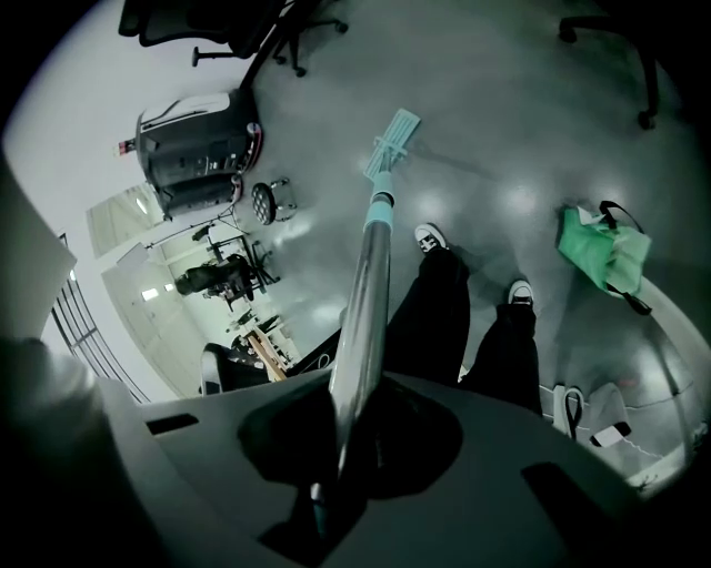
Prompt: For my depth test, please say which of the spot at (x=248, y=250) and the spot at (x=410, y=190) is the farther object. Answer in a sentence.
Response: I think the spot at (x=248, y=250).

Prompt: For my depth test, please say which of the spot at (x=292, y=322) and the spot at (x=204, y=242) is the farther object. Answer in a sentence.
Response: I think the spot at (x=204, y=242).

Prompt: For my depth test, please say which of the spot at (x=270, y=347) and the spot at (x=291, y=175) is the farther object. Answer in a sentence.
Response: I think the spot at (x=270, y=347).

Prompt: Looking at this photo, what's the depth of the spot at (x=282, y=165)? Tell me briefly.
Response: Somewhere near 1.12m.

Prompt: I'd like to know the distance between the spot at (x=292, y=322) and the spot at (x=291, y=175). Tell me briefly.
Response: ~2.23m

